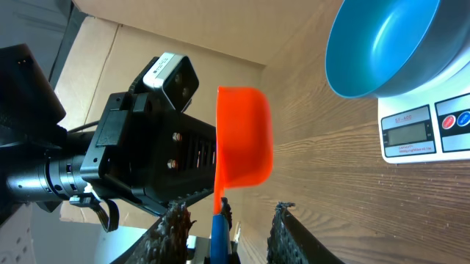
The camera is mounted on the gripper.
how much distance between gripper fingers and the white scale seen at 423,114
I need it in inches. 11.4 inches
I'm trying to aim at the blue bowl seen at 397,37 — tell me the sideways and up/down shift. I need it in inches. right by 8.5 inches; up by 2.1 inches
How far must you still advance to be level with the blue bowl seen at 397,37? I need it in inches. 10.5 inches
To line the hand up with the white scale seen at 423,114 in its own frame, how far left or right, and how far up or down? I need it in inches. right by 8.6 inches; down by 1.0 inches
